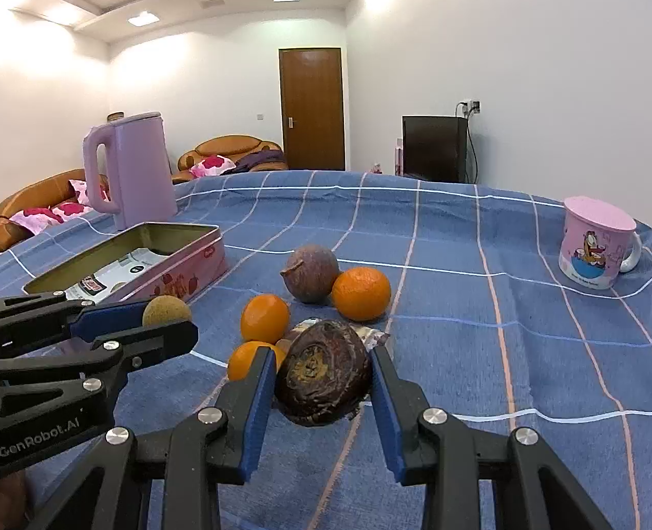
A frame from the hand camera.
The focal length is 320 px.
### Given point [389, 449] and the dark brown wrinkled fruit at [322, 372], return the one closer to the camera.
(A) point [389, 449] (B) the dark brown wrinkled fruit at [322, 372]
(A)

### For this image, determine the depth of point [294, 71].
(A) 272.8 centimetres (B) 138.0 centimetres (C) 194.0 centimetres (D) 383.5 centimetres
(D)

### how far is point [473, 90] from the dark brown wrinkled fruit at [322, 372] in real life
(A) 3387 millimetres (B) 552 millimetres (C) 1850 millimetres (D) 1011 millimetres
(C)

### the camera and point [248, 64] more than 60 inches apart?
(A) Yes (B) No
(A)

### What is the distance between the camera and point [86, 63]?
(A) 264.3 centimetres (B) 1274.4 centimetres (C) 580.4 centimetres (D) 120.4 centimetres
(A)

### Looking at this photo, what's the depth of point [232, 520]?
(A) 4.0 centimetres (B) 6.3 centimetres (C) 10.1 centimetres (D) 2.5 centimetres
(C)

